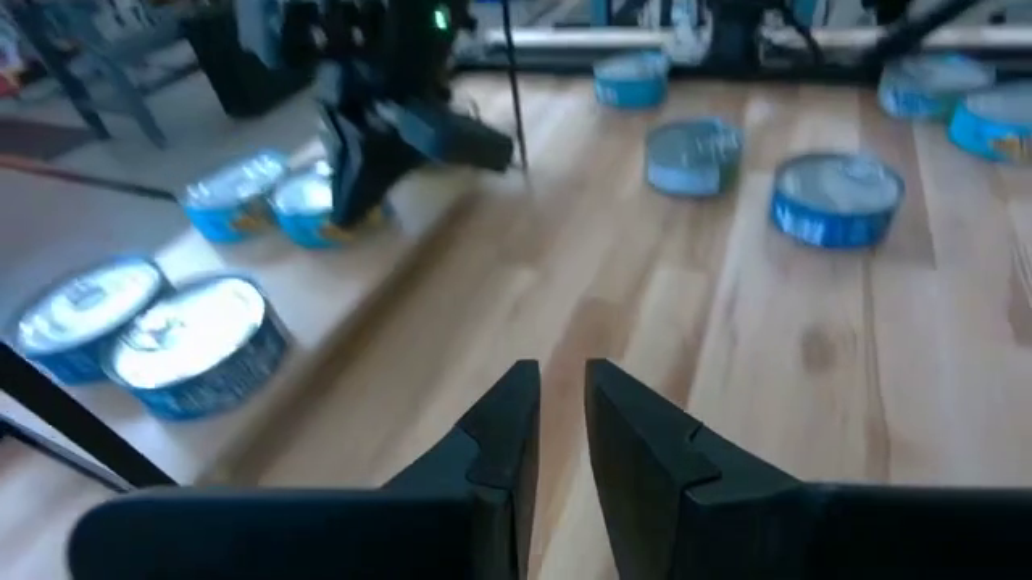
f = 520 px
Would rotating the camera to the left push the silver-lidded tin at (694, 147) further from the centre of view?
(1) yes
(2) no

(1)

Nudging the blue-labelled tin at (836, 198) so it sits further from the image's vertical centre line means moving it which way, left or right?
(1) right
(2) left

(1)

